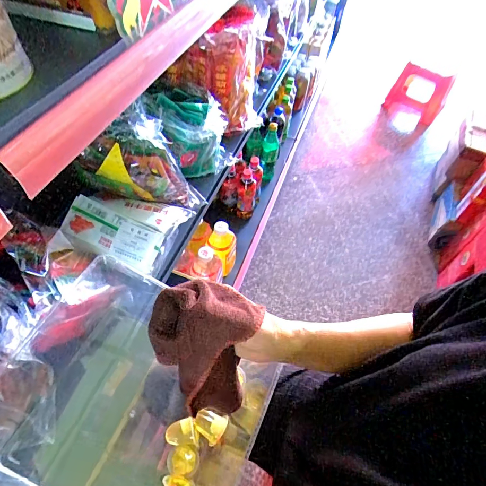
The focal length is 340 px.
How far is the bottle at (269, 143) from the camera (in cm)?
126.2
